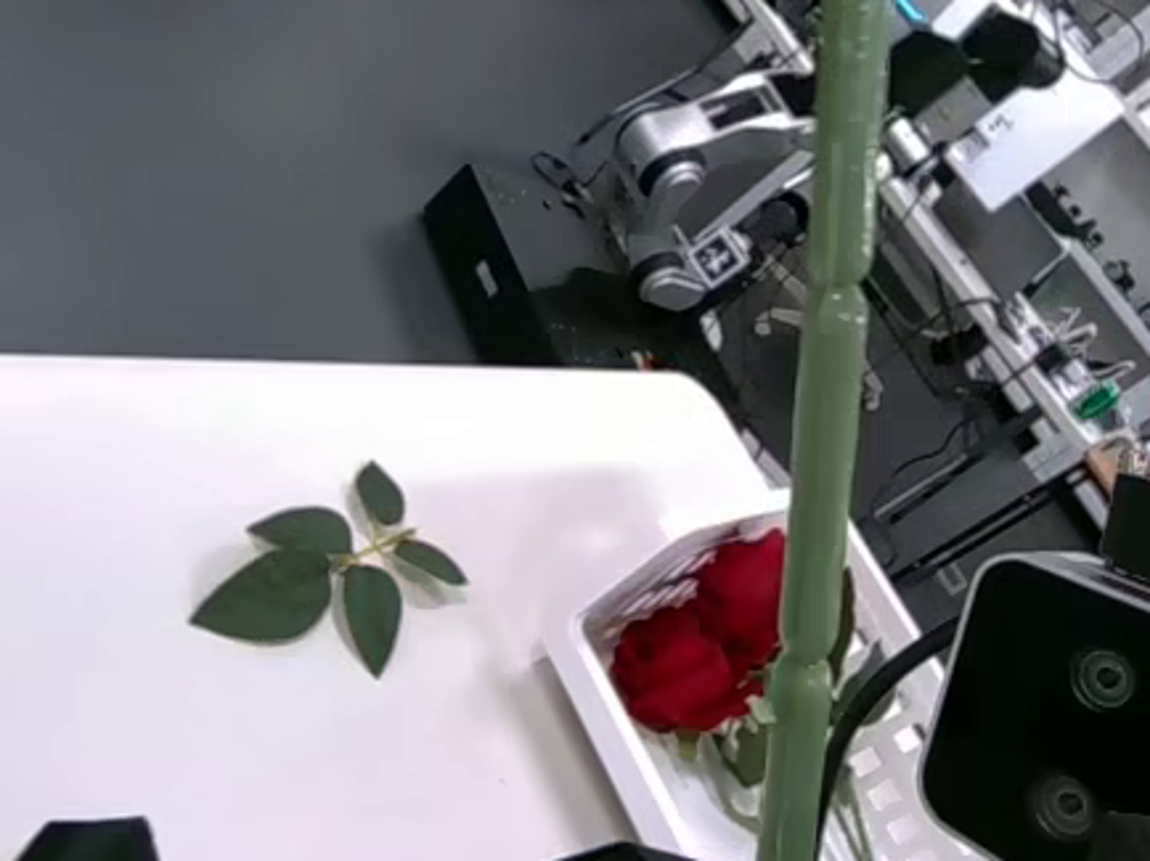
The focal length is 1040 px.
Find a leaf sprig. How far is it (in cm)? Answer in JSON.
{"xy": [303, 565], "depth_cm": 50.8}
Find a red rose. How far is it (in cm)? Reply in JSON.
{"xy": [663, 671], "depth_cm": 59.5}
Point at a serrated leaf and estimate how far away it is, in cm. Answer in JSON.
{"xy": [276, 594], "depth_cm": 48.8}
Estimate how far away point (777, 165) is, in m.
2.12
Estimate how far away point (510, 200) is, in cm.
229.9
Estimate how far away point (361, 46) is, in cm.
273.8
